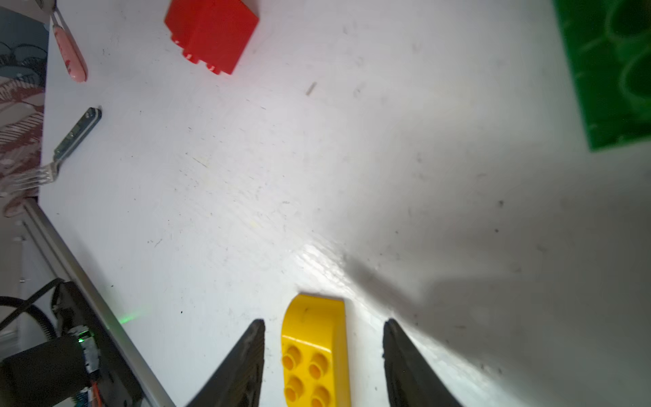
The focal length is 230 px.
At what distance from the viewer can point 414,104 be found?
0.102 meters

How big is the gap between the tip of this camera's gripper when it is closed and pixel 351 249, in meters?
0.040

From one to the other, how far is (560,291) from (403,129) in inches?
3.27

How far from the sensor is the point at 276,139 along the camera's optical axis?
0.454 feet

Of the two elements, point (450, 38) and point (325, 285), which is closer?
point (450, 38)

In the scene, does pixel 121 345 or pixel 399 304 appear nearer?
pixel 399 304

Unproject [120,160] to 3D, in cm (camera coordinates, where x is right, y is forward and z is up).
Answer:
(-21.1, 23.6, 3.9)

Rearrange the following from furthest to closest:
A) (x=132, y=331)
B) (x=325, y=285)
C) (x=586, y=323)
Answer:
1. (x=132, y=331)
2. (x=325, y=285)
3. (x=586, y=323)

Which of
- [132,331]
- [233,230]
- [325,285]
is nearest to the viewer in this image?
[325,285]

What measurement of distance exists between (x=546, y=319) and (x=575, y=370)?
1.8 centimetres

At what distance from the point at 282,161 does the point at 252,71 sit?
5.8 cm

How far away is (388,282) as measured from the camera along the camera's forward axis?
0.376 ft

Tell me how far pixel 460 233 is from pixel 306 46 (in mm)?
118

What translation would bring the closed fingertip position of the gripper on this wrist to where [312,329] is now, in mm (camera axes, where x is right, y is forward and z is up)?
(-6, 21, -10)

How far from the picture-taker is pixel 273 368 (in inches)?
6.05

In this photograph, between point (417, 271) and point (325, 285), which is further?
point (325, 285)

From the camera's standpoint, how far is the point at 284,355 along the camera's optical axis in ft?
0.391

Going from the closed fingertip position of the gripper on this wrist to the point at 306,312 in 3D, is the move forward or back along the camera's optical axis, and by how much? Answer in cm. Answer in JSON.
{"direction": "forward", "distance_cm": 2.8}

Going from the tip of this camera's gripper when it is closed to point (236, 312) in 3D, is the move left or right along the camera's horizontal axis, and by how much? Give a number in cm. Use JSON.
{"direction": "left", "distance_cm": 6.4}

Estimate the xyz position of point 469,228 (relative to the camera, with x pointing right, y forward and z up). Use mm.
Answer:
(62, 97, -11)

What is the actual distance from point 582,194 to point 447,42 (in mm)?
73

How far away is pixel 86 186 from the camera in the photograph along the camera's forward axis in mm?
282

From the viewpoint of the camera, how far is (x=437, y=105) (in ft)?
0.323

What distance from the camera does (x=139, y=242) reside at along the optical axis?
22.8cm

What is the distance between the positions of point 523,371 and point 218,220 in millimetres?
183

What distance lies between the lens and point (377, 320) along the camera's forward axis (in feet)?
0.389

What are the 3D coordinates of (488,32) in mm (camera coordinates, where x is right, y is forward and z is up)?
(64, 89, 61)
